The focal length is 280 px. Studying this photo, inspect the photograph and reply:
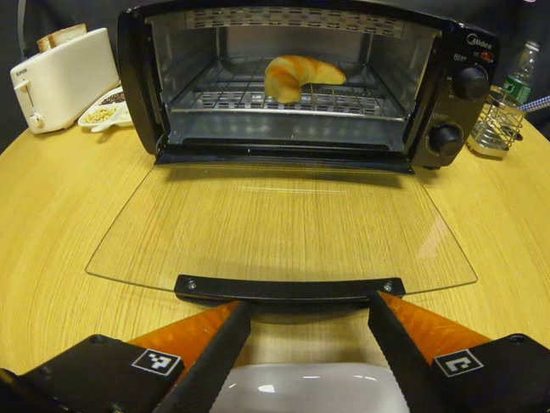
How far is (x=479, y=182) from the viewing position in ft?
0.924

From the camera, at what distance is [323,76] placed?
0.262 metres

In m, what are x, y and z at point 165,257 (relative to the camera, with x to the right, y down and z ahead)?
(-0.096, 0.051, 0.218)

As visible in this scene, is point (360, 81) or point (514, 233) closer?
point (514, 233)

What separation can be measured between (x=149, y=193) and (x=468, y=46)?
1.146ft

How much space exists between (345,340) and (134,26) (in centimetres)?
32.2

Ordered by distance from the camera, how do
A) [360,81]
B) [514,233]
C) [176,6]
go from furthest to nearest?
[360,81], [514,233], [176,6]

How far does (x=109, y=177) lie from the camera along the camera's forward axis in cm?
28.7

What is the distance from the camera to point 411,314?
4.49 inches

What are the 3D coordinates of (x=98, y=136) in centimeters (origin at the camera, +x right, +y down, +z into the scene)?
(-28.7, -11.4, 35.1)

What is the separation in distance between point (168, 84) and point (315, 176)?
19.2 cm

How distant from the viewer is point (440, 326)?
0.096m

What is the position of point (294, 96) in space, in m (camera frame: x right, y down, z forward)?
(0.017, -0.125, 0.252)

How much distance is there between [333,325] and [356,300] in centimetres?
3.3

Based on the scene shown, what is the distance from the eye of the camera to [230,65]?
1.217 ft

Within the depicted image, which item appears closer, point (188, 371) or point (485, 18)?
point (188, 371)

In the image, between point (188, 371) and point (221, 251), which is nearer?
point (188, 371)

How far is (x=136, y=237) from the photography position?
0.231 meters

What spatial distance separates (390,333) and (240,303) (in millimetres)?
87

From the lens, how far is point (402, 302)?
12.8 centimetres

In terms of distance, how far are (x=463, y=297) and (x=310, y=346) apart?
0.137m

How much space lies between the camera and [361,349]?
160 millimetres

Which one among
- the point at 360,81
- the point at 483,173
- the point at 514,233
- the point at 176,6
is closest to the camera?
the point at 176,6
